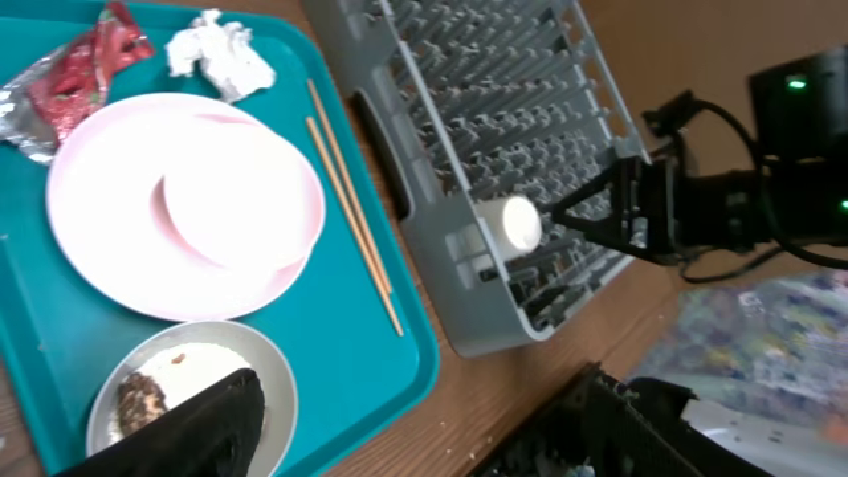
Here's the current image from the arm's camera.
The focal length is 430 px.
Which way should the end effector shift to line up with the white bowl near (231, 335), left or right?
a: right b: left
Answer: b
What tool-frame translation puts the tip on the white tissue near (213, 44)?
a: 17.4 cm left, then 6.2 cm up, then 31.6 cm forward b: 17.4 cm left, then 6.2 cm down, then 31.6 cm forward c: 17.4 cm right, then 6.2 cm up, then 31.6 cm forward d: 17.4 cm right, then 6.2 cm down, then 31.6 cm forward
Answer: a
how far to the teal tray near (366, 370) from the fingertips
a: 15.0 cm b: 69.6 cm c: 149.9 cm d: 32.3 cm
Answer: d
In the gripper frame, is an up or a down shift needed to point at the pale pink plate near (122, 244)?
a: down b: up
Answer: a
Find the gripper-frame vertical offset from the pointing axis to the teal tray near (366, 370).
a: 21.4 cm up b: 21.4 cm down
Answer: b
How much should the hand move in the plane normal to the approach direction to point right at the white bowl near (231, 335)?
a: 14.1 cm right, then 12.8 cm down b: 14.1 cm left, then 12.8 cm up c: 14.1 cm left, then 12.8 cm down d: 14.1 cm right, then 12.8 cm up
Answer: c
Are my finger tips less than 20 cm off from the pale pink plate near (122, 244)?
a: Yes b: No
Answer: b
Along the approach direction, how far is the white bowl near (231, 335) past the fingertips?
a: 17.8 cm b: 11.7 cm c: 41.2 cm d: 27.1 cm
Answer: a
